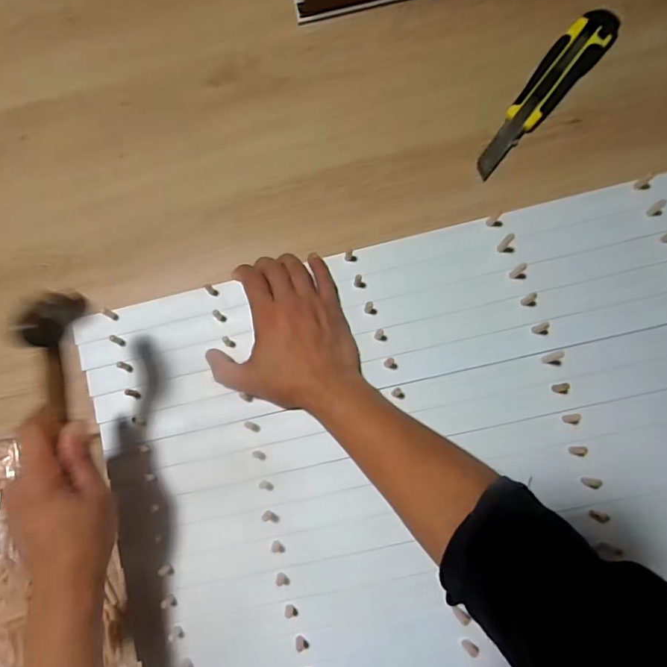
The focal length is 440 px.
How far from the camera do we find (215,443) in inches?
14.60

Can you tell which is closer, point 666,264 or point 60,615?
point 60,615

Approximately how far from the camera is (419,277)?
1.363ft

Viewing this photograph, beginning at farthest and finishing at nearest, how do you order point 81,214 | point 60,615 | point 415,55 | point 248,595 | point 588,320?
point 415,55 > point 81,214 > point 588,320 > point 248,595 > point 60,615

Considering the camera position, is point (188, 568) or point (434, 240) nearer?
point (188, 568)

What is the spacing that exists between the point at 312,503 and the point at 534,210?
1.049ft

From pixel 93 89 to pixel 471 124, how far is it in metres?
0.411

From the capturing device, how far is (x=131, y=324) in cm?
39.6

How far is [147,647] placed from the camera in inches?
12.86

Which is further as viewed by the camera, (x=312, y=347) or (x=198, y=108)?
(x=198, y=108)

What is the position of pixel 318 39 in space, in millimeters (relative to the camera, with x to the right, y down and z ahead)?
(-22, -311, 522)

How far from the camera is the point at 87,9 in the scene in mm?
530

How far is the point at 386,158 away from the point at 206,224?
0.198 metres

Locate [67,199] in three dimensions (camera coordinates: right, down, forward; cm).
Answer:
(-29.1, -14.2, 46.9)

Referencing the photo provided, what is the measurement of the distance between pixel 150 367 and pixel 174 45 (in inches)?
14.70

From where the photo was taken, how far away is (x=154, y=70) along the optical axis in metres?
0.512

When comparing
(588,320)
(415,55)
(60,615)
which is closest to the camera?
(60,615)

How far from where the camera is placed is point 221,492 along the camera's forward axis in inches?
14.21

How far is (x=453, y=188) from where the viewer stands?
481mm

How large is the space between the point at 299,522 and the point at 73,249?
367 millimetres

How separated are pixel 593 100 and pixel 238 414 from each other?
1.519 ft

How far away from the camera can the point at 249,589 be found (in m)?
0.345

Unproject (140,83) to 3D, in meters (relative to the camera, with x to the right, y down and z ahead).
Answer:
(-0.219, -0.273, 0.507)
